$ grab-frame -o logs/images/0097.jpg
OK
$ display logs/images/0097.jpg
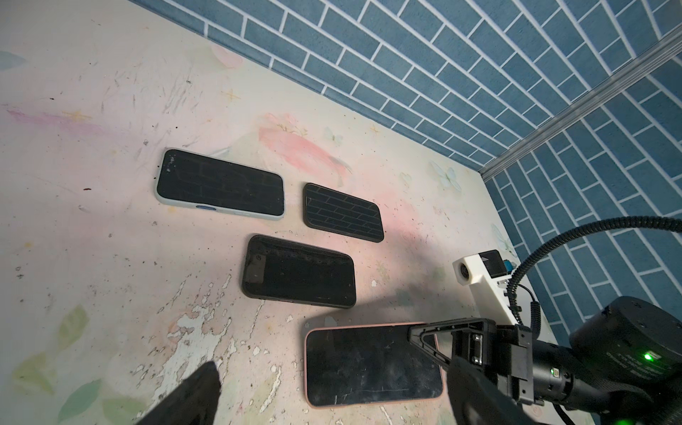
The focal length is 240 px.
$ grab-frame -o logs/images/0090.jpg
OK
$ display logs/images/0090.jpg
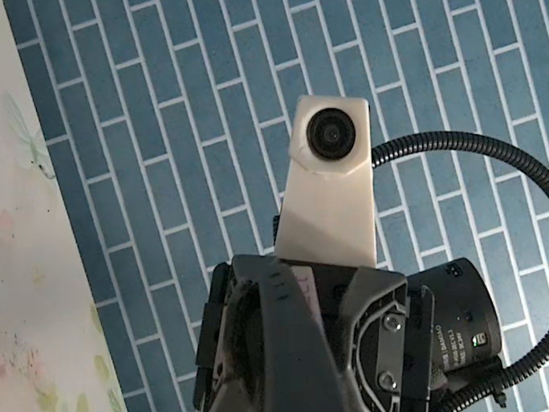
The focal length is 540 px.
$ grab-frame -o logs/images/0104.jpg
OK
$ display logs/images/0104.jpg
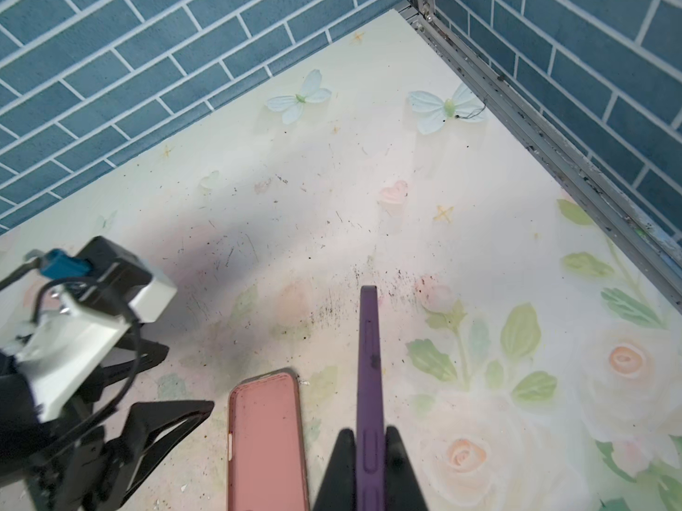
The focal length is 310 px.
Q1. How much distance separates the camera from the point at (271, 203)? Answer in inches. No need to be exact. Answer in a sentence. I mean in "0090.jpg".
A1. The depth of the point at (271, 203) is 29 inches.

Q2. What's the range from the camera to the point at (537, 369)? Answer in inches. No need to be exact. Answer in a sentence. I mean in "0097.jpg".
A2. The point at (537, 369) is at a depth of 9 inches.

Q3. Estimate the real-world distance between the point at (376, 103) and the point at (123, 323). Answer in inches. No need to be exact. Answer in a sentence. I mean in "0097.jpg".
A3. A straight line from the point at (376, 103) to the point at (123, 323) would be 24 inches long.

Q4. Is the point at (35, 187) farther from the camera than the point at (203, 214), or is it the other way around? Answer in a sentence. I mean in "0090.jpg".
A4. Measured from the camera, the farther of the point at (35, 187) and the point at (203, 214) is the point at (203, 214).

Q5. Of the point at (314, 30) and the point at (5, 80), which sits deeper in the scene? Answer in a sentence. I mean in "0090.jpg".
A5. Checking the point at (314, 30) against the point at (5, 80), the farther from the camera turns out to be the point at (314, 30).

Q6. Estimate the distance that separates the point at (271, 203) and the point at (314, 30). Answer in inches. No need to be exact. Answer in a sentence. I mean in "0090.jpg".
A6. The estimated distance from the point at (314, 30) to the point at (271, 203) is 9 inches.

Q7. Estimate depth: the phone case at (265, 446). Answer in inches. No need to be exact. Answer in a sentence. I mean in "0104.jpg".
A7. Measured from the camera, the phone case at (265, 446) is 12 inches away.

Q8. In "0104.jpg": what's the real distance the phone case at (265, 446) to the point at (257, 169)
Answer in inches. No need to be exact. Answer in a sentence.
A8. The point at (257, 169) lies at a distance from the phone case at (265, 446) of about 14 inches.

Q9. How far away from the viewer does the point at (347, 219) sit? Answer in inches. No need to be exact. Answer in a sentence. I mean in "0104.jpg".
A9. The estimated depth of the point at (347, 219) from the camera is 15 inches.

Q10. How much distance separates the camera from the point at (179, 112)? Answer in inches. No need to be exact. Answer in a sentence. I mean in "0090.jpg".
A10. Relative to the camera, the point at (179, 112) sits at a depth of 29 inches.

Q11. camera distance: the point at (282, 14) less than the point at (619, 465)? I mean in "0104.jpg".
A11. no

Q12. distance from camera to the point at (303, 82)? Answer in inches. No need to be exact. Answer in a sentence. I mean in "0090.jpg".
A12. The camera's distance to the point at (303, 82) comes out to 29 inches.

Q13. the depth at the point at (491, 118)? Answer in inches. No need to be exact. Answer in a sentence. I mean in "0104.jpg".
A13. Looking through the camera, the point at (491, 118) is about 15 inches away.

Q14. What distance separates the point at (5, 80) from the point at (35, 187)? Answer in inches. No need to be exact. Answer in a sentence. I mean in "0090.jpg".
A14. The 3D distance between the point at (5, 80) and the point at (35, 187) comes to 4 inches.

